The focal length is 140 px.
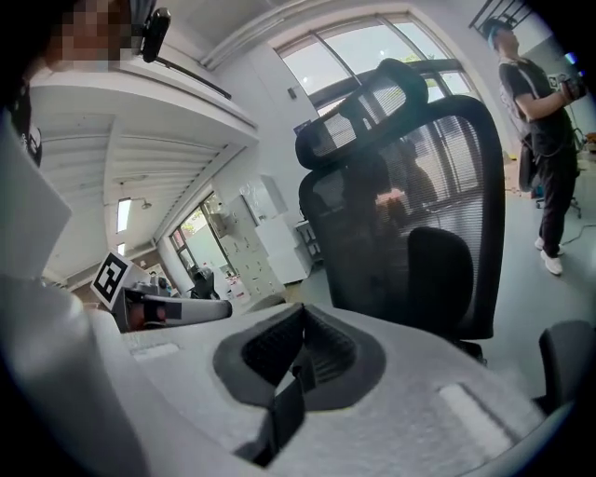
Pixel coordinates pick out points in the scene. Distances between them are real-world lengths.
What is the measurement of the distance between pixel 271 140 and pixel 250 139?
0.354m

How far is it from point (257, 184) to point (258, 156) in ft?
2.141

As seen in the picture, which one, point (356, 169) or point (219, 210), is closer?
point (356, 169)

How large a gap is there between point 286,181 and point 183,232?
391.1 cm

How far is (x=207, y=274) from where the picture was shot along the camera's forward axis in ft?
7.177

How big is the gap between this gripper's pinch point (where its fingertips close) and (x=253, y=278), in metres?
2.597

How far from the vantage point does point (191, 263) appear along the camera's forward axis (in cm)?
398.3

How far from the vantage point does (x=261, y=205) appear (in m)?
2.069

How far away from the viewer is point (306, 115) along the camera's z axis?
71.98 inches

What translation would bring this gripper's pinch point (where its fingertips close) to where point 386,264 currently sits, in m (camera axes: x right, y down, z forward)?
(0.226, 0.027, 0.218)

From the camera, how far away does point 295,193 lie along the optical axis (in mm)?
2243

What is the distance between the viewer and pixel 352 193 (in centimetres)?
36.5

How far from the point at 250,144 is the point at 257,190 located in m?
0.948

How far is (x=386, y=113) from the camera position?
229 mm

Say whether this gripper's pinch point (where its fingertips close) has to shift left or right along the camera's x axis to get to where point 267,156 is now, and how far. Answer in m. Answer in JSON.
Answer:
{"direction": "left", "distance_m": 0.544}

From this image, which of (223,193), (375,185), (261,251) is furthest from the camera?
(223,193)

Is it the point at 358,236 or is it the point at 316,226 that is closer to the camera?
the point at 358,236

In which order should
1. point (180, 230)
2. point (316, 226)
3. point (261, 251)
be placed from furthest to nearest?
1. point (180, 230)
2. point (261, 251)
3. point (316, 226)

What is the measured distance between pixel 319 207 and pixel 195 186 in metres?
3.472

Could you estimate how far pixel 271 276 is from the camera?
7.531ft

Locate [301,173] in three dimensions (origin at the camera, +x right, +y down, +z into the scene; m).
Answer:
(0.014, -0.934, 2.126)

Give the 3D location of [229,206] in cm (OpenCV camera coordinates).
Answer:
(-117.2, -44.0, 217.0)

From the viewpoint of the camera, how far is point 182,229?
12.296ft

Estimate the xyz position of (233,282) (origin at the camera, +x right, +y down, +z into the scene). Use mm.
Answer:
(-1434, 1067, 2758)

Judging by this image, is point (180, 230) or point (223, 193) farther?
point (180, 230)

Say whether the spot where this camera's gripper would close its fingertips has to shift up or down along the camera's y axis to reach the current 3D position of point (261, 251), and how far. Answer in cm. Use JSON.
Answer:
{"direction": "down", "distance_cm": 23.9}

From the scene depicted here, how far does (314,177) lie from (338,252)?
0.820 feet
